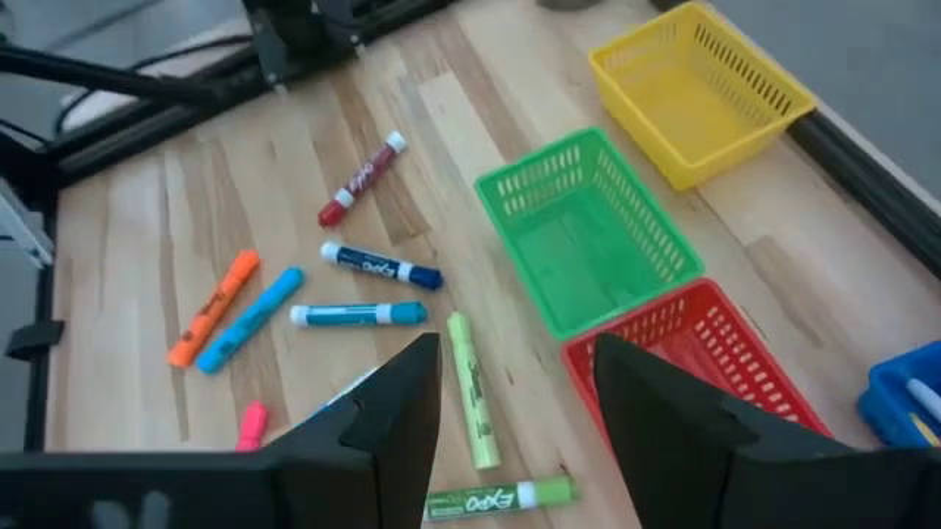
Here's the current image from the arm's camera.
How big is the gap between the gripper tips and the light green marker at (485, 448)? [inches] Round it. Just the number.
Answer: 10
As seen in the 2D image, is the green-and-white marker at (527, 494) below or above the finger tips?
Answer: Below
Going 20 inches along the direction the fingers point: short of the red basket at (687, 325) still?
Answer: Nope
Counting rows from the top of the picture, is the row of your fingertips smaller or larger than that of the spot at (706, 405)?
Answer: Smaller
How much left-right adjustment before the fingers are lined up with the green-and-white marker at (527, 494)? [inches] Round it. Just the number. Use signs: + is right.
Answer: 1
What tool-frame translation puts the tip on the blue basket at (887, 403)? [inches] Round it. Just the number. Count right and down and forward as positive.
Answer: [9, 4, 5]
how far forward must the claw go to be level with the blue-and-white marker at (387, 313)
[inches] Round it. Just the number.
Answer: 10
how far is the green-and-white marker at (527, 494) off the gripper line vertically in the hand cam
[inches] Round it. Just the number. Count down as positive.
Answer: 8
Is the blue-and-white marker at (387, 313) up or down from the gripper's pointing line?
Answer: down
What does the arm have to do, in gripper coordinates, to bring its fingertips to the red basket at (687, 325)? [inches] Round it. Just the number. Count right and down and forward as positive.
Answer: [6, 4, 9]
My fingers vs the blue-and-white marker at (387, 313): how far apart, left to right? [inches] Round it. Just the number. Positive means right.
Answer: -3
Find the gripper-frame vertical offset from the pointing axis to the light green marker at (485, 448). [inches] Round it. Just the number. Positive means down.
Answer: 7
